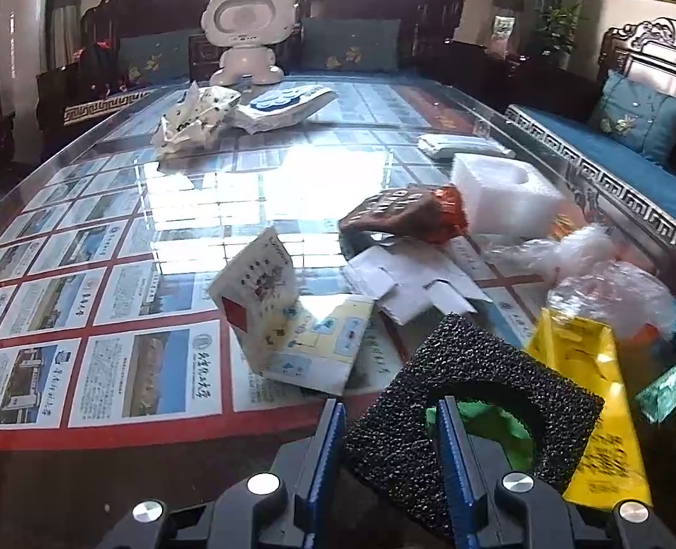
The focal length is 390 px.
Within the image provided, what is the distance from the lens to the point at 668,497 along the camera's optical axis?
0.430 ft

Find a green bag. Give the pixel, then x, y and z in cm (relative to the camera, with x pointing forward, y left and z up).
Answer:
[489,423], at (15.0, -6.4, -6.4)

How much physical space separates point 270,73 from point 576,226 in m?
0.926

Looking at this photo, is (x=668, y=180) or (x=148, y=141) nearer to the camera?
(x=148, y=141)

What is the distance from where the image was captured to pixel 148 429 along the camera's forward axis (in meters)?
0.177

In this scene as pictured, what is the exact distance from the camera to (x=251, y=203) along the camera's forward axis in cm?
38.0

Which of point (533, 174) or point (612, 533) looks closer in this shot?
point (612, 533)

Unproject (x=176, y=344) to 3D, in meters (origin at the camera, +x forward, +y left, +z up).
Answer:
(0.226, 0.101, -0.041)

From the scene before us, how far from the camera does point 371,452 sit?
0.107 m

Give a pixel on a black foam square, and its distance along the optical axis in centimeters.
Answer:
[470,391], 11.9 centimeters

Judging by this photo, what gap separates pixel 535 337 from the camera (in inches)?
7.87

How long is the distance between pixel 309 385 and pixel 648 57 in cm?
202.3

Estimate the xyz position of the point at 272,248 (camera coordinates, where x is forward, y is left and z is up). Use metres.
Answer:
(0.232, 0.039, 0.016)

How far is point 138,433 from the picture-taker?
0.174 metres

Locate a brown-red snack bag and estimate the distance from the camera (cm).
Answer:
(406, 211), 27.7 cm

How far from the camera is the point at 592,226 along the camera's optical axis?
236 millimetres

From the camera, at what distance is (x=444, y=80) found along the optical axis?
1649mm

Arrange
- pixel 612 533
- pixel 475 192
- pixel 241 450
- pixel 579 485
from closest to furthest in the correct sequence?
pixel 612 533 → pixel 579 485 → pixel 241 450 → pixel 475 192

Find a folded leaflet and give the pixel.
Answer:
(274, 296)

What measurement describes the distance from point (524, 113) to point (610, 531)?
1.631 meters

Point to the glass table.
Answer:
[70,480]

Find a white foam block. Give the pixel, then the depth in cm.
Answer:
[503,188], 30.4 cm

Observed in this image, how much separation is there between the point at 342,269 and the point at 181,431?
0.544 ft
